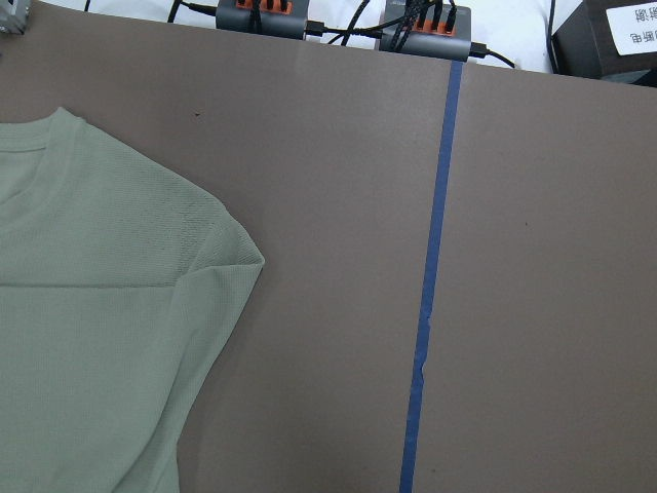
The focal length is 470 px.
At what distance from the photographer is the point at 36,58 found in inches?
16.11

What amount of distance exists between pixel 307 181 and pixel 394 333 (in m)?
0.146

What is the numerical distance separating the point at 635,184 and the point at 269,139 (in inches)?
12.49

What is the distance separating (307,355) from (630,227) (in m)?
0.294

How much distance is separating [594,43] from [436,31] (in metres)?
0.152

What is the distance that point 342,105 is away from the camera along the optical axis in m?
0.410

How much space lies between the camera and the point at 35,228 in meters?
0.393

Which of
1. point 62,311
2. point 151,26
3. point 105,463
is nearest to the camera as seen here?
point 105,463

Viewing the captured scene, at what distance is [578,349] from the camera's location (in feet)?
1.282

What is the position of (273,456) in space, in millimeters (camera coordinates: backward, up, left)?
(-376, -168, 45)

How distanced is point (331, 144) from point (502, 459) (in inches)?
11.54

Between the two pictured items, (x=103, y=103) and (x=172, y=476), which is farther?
(x=103, y=103)

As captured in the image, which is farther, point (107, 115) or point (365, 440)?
point (107, 115)

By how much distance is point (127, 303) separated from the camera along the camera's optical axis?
38.7 cm

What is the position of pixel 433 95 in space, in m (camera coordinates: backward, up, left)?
(-0.412, 0.130, -0.090)

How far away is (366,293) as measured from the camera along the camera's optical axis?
1.288 feet

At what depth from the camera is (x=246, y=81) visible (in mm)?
411

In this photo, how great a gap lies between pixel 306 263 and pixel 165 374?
5.43 inches

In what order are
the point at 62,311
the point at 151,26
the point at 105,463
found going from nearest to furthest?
the point at 105,463
the point at 62,311
the point at 151,26

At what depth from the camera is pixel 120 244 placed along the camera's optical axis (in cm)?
39.3

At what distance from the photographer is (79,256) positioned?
392mm

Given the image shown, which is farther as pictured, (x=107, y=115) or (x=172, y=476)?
(x=107, y=115)

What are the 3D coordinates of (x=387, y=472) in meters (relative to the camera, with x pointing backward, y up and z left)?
(-0.376, -0.181, -0.046)
